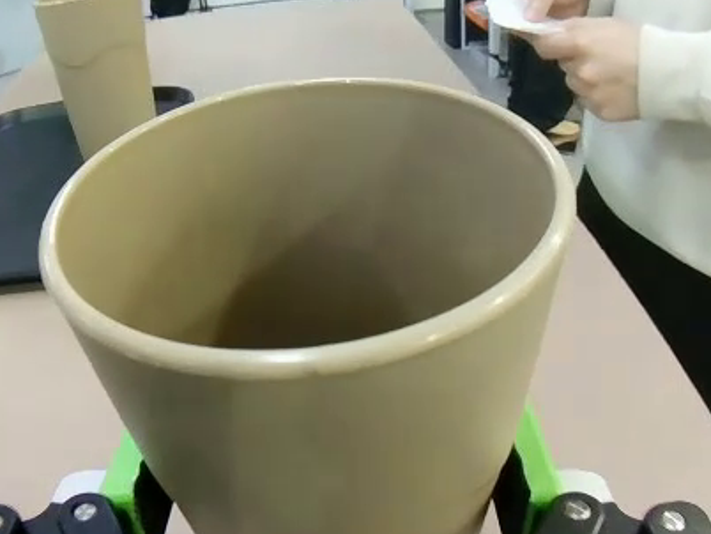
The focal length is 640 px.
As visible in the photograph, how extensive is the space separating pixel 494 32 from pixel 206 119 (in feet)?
10.262

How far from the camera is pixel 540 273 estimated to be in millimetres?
77

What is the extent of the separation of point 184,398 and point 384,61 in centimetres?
68.2

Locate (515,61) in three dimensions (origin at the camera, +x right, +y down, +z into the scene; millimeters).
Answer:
(635, -802, 2389)

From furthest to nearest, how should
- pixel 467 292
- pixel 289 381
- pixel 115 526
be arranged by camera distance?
pixel 467 292, pixel 115 526, pixel 289 381

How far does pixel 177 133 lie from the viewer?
0.392ft

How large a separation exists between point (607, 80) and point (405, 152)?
0.391m

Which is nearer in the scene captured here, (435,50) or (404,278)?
(404,278)

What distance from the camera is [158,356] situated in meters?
0.068

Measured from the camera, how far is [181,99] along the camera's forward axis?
25.00 inches

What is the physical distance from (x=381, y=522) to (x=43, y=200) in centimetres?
47.5

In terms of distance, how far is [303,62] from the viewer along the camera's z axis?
2.358 ft

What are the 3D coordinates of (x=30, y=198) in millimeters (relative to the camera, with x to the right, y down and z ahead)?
(-268, -55, 485)

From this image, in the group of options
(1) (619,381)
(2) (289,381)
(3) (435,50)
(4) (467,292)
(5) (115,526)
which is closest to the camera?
(2) (289,381)

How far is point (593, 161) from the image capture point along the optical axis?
636 millimetres

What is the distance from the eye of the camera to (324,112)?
12.7 cm

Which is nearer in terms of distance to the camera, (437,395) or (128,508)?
(437,395)

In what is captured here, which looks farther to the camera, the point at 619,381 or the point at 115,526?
the point at 619,381

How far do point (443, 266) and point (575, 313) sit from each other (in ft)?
0.791

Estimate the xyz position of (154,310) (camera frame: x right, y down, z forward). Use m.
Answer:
(-0.040, 0.009, 0.124)

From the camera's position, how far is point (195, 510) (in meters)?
0.096

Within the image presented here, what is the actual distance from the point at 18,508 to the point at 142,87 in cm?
33.5

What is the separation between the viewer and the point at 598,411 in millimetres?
289
